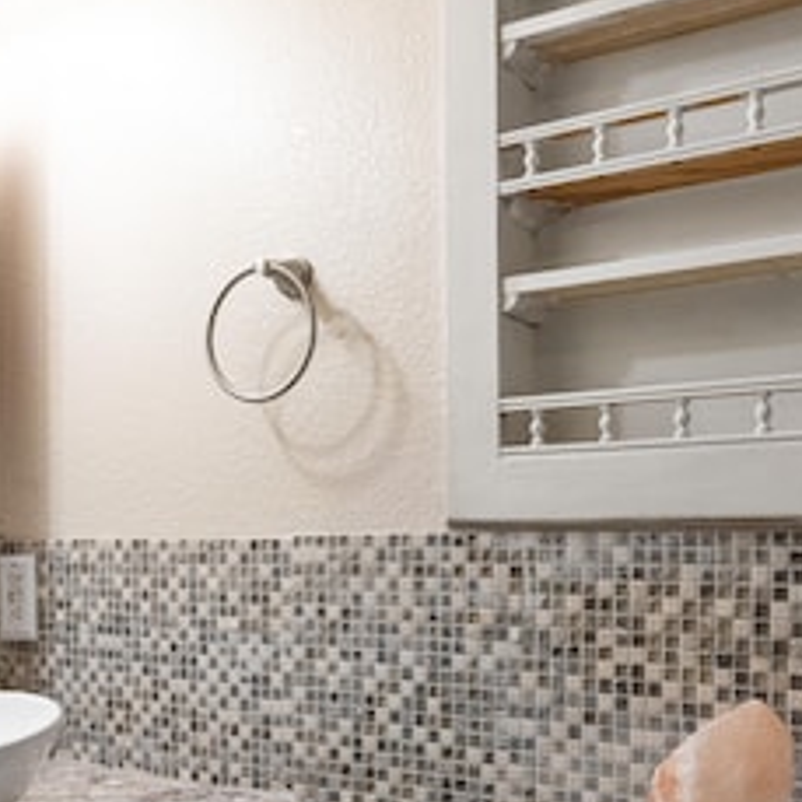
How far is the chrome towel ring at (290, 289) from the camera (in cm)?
129.8
